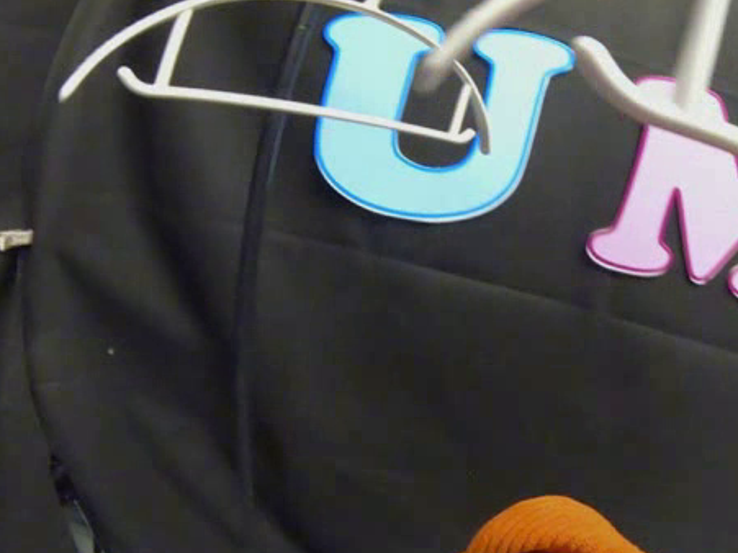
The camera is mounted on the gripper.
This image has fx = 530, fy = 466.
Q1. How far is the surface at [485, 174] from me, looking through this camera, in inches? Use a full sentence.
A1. From where the picture was taken, the surface at [485, 174] is about 25.5 inches away.

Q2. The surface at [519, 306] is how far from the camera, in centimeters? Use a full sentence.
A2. Looking through the camera, the surface at [519, 306] is about 65.7 centimeters away.

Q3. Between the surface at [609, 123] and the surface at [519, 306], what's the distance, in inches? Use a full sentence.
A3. As the crow flies, the surface at [609, 123] to the surface at [519, 306] is 11.7 inches.

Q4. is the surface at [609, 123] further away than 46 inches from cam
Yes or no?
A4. No.

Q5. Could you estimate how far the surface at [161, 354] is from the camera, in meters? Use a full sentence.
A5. From the lens, the surface at [161, 354] is about 0.873 meters away.

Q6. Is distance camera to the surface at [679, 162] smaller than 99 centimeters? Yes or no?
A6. Yes.

